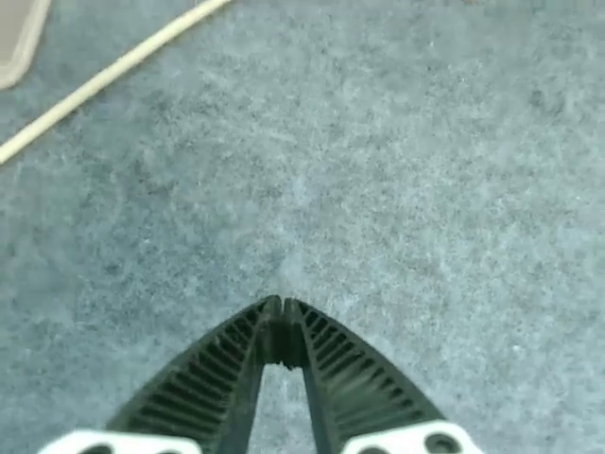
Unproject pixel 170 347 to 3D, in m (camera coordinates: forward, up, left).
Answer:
(0.171, -0.048, 0.057)

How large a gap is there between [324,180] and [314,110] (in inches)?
1.39

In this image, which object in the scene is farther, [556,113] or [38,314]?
[556,113]

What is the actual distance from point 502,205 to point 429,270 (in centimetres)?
4.7

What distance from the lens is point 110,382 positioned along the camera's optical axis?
0.166 m

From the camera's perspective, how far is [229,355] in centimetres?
10.0

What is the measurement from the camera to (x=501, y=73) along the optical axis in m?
0.215

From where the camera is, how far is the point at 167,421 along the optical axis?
8.1 centimetres

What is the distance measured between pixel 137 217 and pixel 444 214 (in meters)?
0.135

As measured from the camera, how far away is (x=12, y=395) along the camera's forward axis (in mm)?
162

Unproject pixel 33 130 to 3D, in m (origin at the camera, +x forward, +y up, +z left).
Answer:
(0.185, 0.042, 0.122)

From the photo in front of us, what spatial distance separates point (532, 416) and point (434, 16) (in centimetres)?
19.4

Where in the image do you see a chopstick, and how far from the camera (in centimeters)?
[113, 71], 19.7 centimeters

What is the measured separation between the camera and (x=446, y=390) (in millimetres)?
176

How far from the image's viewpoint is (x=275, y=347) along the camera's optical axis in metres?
0.120

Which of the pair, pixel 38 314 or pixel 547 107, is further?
pixel 547 107

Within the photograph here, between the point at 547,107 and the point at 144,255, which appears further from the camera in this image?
the point at 547,107

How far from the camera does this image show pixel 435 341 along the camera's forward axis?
0.180 meters
